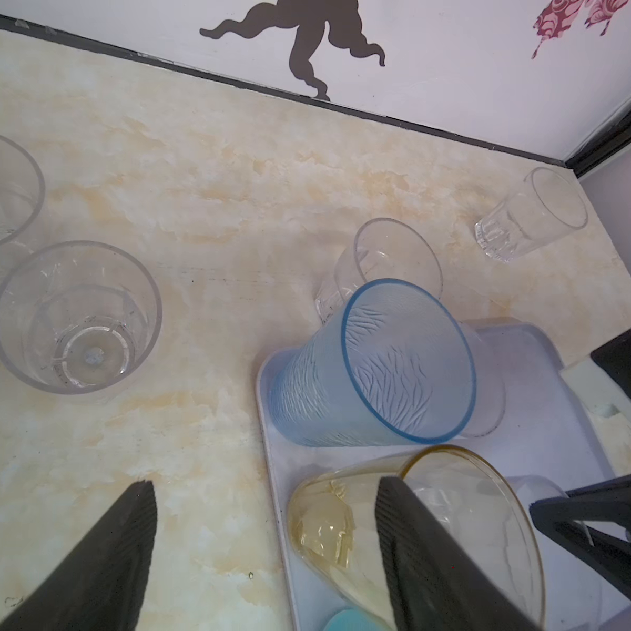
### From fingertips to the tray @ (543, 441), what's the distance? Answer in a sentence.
The gap is 41.5cm.

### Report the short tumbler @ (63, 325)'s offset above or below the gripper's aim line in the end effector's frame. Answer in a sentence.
It's 4.4cm down.

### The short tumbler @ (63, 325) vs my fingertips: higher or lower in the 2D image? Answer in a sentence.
In the 2D image, the short tumbler @ (63, 325) appears higher than the fingertips.

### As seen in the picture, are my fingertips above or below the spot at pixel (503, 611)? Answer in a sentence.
In the picture, the fingertips are above the spot at pixel (503, 611).

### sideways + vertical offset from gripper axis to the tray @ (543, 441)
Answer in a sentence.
You'd move 29.8cm right and 20.4cm down.

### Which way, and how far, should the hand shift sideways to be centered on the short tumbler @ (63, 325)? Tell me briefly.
Just about 14.6cm left.

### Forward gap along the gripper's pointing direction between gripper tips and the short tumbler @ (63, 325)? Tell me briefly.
About 16.5cm along the axis.

